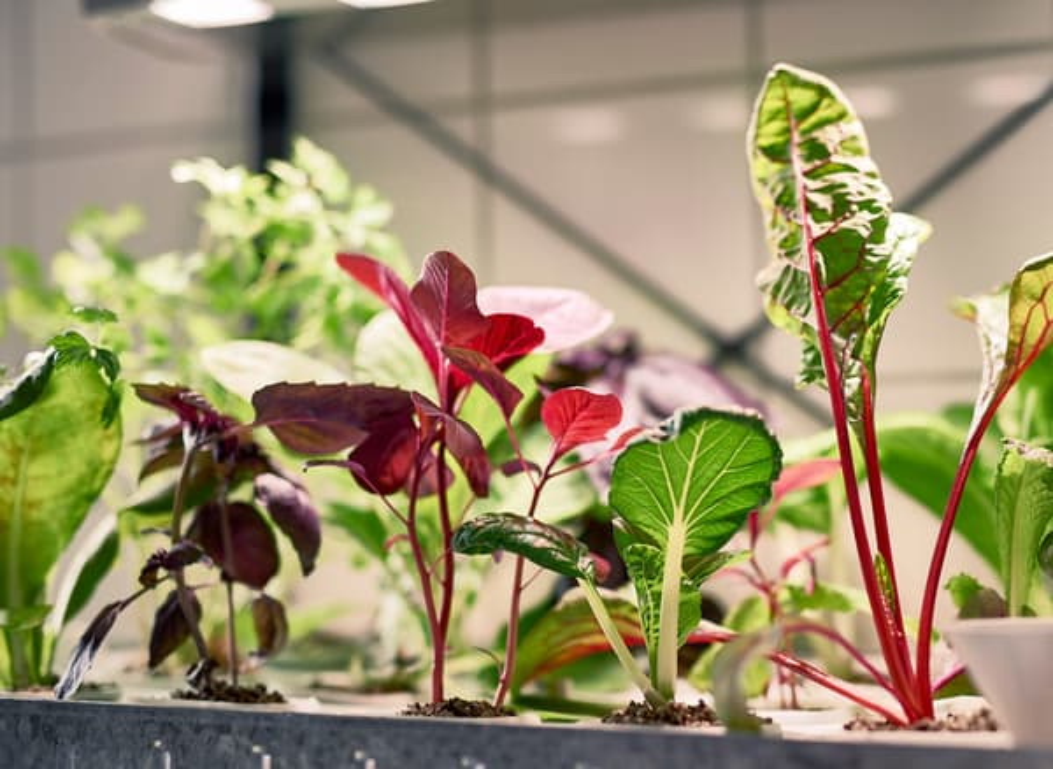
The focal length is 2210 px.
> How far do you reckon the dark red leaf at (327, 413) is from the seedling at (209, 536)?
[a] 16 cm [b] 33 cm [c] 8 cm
[c] 8 cm
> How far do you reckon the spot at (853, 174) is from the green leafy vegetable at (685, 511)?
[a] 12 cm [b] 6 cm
[a] 12 cm
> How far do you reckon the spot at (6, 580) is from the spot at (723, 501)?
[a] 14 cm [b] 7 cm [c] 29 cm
[c] 29 cm
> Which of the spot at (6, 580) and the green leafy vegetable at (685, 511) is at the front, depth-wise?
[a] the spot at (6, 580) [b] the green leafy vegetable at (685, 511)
[b] the green leafy vegetable at (685, 511)
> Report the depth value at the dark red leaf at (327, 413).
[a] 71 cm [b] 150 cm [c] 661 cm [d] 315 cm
[a] 71 cm
